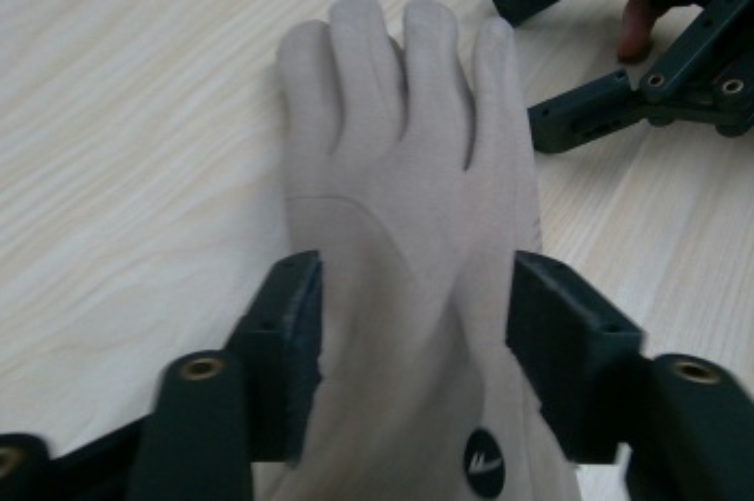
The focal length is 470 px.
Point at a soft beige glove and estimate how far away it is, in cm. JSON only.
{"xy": [411, 197], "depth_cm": 16.5}
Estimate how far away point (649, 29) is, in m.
0.222
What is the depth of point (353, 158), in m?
0.174
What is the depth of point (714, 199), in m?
0.199
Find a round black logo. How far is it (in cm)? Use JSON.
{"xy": [482, 463], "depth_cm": 12.3}
